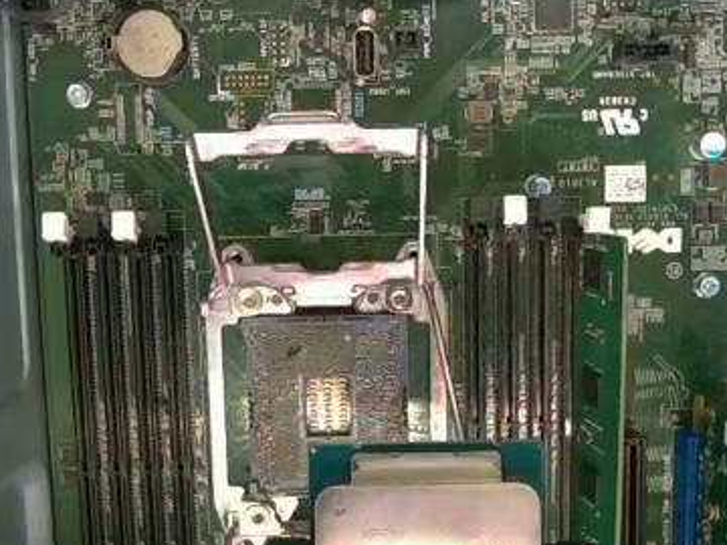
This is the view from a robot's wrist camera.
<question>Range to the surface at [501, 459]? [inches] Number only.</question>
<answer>6.3</answer>
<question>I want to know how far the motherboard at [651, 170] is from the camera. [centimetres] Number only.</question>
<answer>24.7</answer>
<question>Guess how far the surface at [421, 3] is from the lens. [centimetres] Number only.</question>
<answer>24.3</answer>
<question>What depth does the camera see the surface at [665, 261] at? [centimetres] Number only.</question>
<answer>25.0</answer>
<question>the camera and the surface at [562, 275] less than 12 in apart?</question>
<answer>Yes</answer>
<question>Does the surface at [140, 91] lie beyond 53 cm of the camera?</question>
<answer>No</answer>
